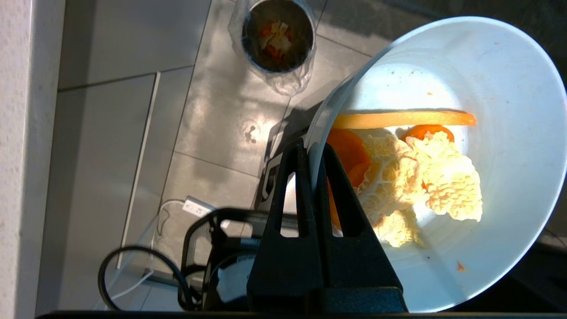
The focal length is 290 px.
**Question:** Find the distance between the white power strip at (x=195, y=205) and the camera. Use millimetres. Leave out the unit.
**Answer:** 1214

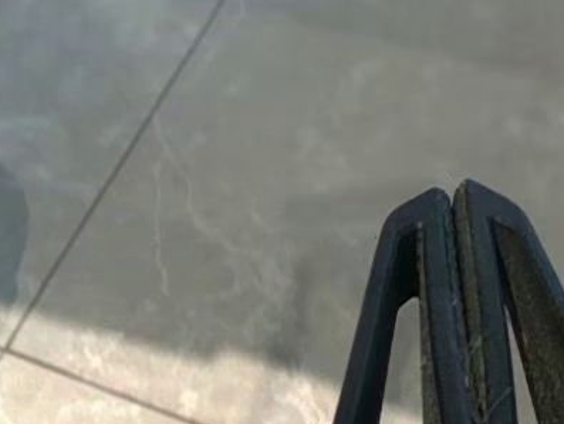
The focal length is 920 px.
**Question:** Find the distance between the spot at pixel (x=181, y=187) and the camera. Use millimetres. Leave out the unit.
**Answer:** 908

